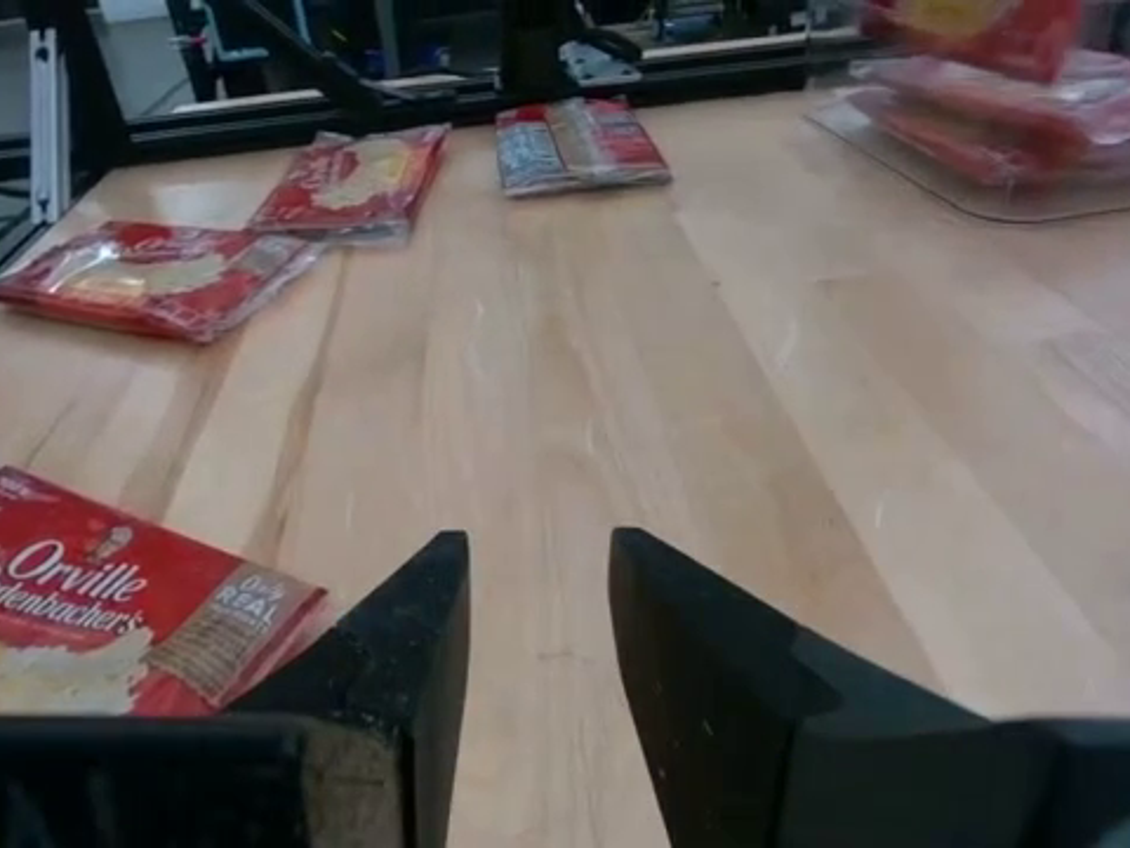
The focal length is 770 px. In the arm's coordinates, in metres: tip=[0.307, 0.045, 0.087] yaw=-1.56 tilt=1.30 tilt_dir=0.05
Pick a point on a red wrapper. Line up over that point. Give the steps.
Red wrapper: pixel (38, 608)
Spot straight below the gripper: below the image
Offset right in the image ~ -0.151 m
Offset up in the image ~ 0.076 m
Image right, in the arm's axes = (cos(yaw), sin(yaw)) = (cos(-1.56), sin(-1.56)) = (0.011, -1.000)
Image up, in the arm's axes = (-sin(yaw), cos(yaw)) = (1.000, 0.011)
Move = offset right * image right + offset up * image up = -0.151 * (0.011, -1.000) + 0.076 * (1.000, 0.011) = (0.074, 0.152) m
Target = tip + move = (0.307, 0.045) + (0.074, 0.152) = (0.381, 0.197) m
Length of the move = sqrt(0.074**2 + 0.152**2) = 0.169 m
Lined up before moving (within 0.02 m)? 0.169 >= 0.02, so no
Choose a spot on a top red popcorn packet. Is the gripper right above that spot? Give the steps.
Top red popcorn packet: pixel (351, 189)
Spot straight below the gripper: below the image
Offset right in the image ~ -0.092 m
Offset up in the image ~ 0.401 m
Image right, in the arm's axes = (cos(yaw), sin(yaw)) = (cos(-1.56), sin(-1.56)) = (0.011, -1.000)
Image up, in the arm's axes = (-sin(yaw), cos(yaw)) = (1.000, 0.011)
Move = offset right * image right + offset up * image up = -0.092 * (0.011, -1.000) + 0.401 * (1.000, 0.011) = (0.400, 0.096) m
Target = tip + move = (0.307, 0.045) + (0.400, 0.096) = (0.707, 0.141) m
Length of the move = sqrt(0.400**2 + 0.096**2) = 0.411 m
Lined up (within 0.02 m)? 0.411 >= 0.02, so no
